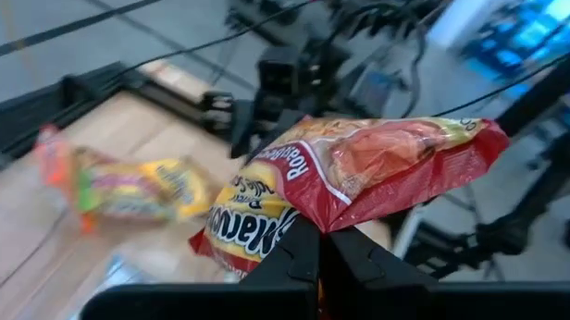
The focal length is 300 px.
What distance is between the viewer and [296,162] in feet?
0.362

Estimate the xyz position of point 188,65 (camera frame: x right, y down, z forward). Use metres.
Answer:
(-0.782, -0.766, 2.429)

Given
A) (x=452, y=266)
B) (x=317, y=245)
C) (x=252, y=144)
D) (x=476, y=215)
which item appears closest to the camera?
(x=317, y=245)

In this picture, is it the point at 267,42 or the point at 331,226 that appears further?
the point at 267,42

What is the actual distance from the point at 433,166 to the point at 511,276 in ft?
9.555

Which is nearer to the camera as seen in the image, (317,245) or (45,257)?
(317,245)

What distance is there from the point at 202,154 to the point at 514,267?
2816mm

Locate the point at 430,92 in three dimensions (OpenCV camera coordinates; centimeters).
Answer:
(193.9, -90.5, 397.9)

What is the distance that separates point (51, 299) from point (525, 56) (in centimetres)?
581.1

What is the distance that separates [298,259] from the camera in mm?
66

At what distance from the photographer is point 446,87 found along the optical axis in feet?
14.166

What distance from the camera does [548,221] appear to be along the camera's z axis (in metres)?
3.282

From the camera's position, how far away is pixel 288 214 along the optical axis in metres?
0.105

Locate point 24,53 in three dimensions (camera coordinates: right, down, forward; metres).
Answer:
(-1.522, -0.624, 1.745)

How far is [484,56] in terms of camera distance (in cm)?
467.6

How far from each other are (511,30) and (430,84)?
61.02 inches

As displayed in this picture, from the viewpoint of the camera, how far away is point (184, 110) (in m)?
0.699

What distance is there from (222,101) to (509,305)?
363 mm

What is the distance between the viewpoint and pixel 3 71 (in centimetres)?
159.6

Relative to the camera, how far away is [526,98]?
518 millimetres

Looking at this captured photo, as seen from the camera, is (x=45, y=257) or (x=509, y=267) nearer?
(x=45, y=257)

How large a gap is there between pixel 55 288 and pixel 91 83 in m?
0.405

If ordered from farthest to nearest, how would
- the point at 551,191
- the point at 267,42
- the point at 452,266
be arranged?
the point at 267,42 > the point at 452,266 > the point at 551,191
